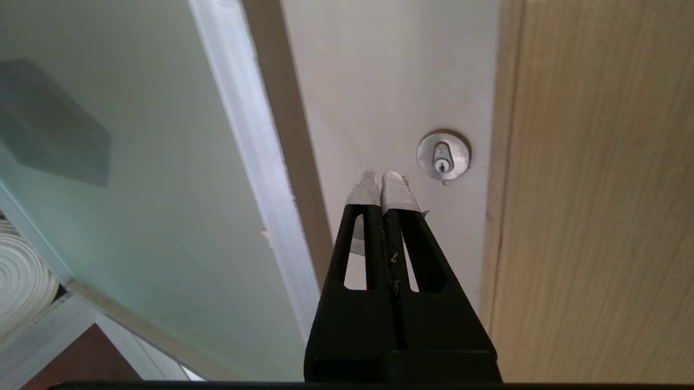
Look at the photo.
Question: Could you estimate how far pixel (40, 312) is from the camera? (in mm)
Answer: 582

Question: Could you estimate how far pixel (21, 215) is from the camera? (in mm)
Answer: 511

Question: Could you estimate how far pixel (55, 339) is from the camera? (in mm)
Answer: 591

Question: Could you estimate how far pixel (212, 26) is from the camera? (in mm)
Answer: 132

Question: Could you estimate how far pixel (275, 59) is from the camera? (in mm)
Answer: 141

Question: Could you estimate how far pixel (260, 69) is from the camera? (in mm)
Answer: 135

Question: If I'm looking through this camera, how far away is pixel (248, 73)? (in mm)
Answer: 138

